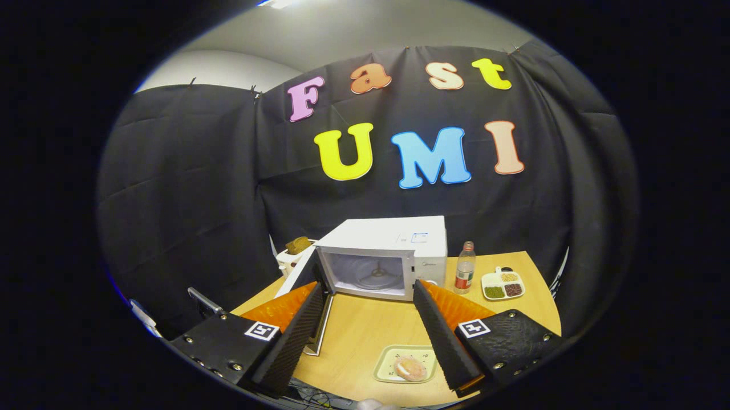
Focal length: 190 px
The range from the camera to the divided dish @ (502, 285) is 43.9 cm.
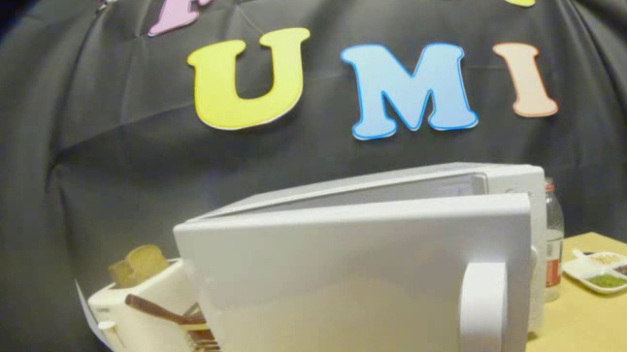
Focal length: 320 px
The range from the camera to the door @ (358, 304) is 18.4 cm.
